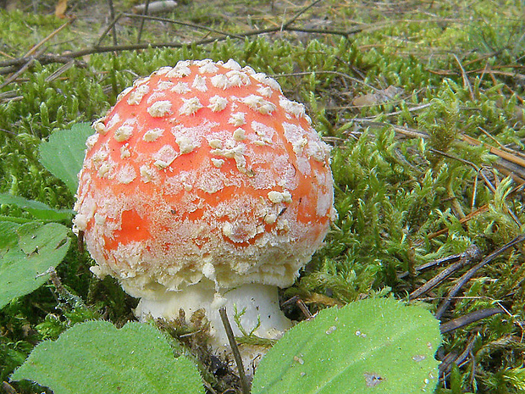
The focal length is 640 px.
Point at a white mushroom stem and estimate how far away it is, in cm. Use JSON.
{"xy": [231, 300], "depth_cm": 17.5}
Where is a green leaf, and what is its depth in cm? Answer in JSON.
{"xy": [66, 153], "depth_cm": 19.7}
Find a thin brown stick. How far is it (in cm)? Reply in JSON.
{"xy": [179, 23], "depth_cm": 31.7}
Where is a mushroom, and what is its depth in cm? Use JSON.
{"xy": [206, 194], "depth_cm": 15.5}
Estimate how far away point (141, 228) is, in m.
0.158
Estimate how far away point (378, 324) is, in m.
0.145
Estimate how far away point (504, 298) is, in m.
0.186
